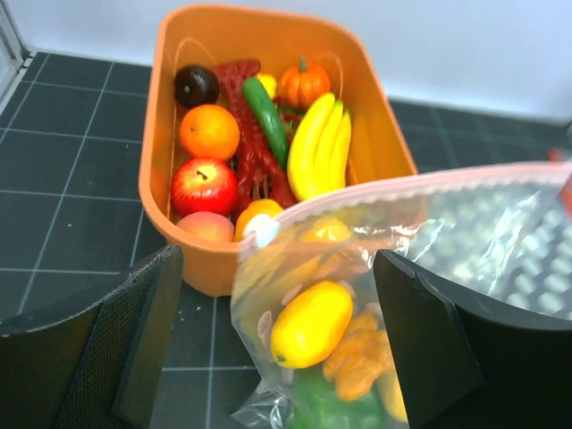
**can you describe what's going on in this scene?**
a gripper with black fingers is over a clear plastic bag holding some toy-looking produce, including a yellow fruit. behind it, an orange bin full of colorful fruits and vegetables sits on a dark tiled floor near a white wall.

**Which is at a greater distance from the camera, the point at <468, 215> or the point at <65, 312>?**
the point at <468, 215>

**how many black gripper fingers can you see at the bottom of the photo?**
two

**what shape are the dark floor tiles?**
square

